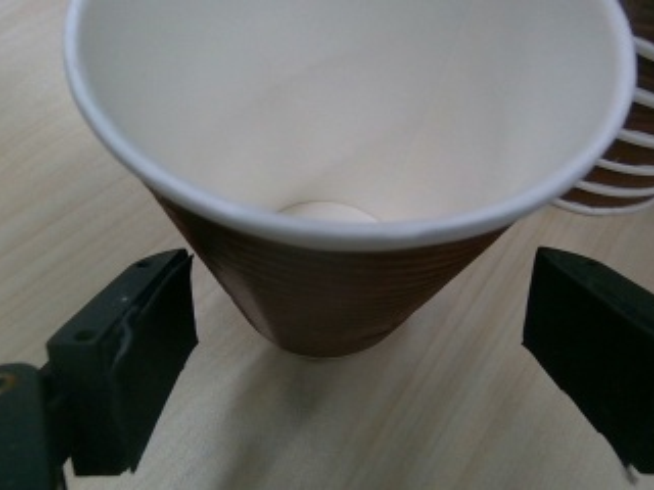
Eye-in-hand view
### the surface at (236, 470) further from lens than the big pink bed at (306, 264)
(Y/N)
not found

### Depth estimate for the surface at (362, 350), please. Round it. Write numbers in words.
fifteen centimetres

